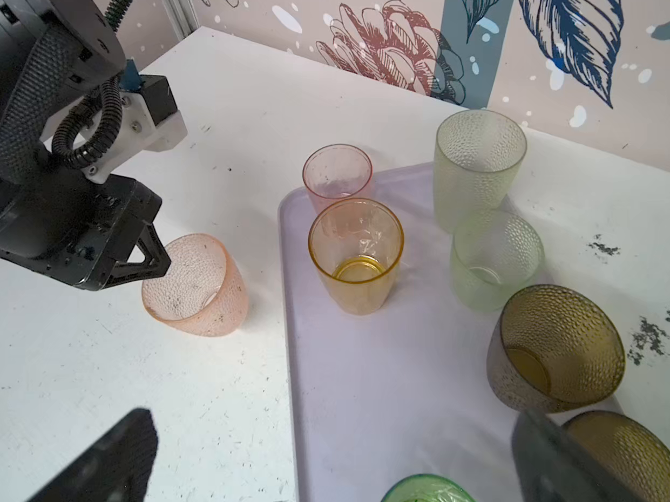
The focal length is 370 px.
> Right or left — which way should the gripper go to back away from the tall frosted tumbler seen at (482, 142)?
left
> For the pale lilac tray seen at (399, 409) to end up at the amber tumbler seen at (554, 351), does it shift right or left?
right
